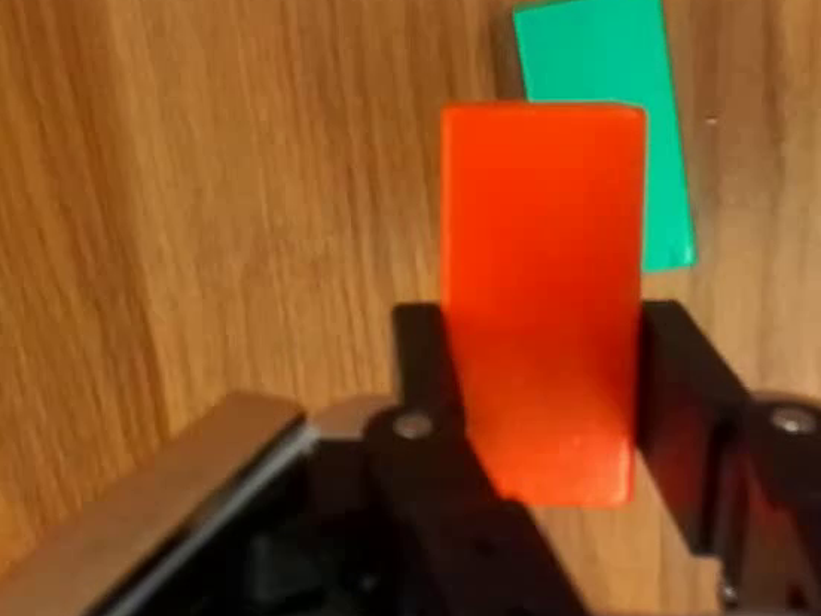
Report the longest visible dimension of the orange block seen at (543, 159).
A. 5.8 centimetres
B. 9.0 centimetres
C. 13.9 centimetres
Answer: A
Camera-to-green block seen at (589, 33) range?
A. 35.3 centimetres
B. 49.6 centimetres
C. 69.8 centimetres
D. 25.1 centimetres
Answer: D
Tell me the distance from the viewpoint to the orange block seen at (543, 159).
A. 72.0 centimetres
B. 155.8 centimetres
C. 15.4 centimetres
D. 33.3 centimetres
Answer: C
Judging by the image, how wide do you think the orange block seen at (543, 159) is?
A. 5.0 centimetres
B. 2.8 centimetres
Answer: B
